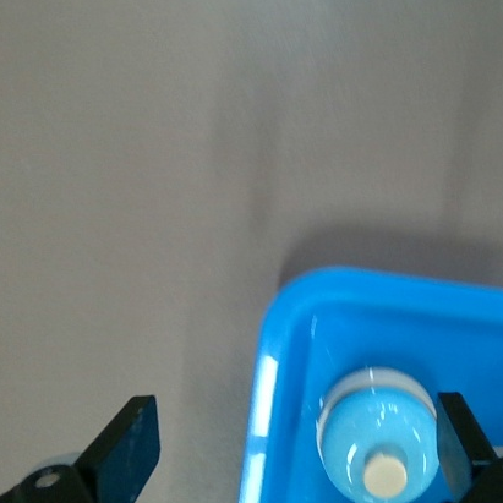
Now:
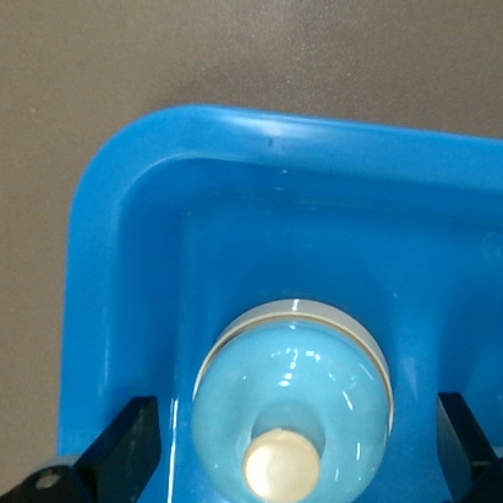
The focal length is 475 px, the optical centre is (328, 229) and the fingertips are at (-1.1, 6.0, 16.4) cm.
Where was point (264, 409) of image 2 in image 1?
[371, 443]
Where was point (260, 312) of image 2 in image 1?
[359, 378]
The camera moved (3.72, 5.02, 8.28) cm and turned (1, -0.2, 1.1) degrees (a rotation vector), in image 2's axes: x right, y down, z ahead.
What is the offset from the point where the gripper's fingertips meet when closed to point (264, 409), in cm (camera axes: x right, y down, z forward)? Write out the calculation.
Match in image 1: (371, 443)
Lens distortion: small
Without the rotation = (371, 443) rotated by (-1, 0.2, -1.1) degrees = (377, 452)
Shift in x = 377 - 264 = 113 px
Pixels from centre = 377 - 328 = 49 px
Depth = (focal length * move right - pixels from centre * move ahead) / shift = (475 * 3.72 - 49 * 8.28) / 113 = (1767 - 405.72) / 113 = 1361.28 / 113 = 12.0 cm
Right of the camera = (x - centre x) * depth / focal length = (264 - 328) * 12.0 / 475 = -1.6 cm
Down from the camera = (y - centre y) * depth / focal length = (409 - 229) * 12.0 / 475 = 4.5 cm
Offset = (right, down, depth) - fingertips = (-1.6, 4.5, 12.0) - (-1.1, 6.0, 16.4) = (-0.5, -1.5, -4.4) cm
Is that point where the fingertips would close? no
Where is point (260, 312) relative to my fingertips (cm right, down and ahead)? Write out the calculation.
Match in image 1: (359, 378)
Lens distortion: small
Without the rotation = (359, 378) rotated by (-1, 0.2, -1.1) degrees = (364, 387)
Shift in x = 364 - 260 = 104 px
Pixels from centre = 364 - 328 = 36 px
Depth = (focal length * move right - pixels from centre * move ahead) / shift = (475 * 3.72 - 36 * 8.28) / 104 = (1767 - 298.08) / 104 = 1468.92 / 104 = 14.1 cm
Right of the camera = (x - centre x) * depth / focal length = (260 - 328) * 14.1 / 475 = -2.0 cm
Down from the camera = (y - centre y) * depth / focal length = (312 - 229) * 14.1 / 475 = 2.5 cm
Offset = (right, down, depth) - fingertips = (-2.0, 2.5, 14.1) - (-1.1, 6.0, 16.4) = (-0.9, -3.5, -2.3) cm
Is that point where the fingertips would close? no
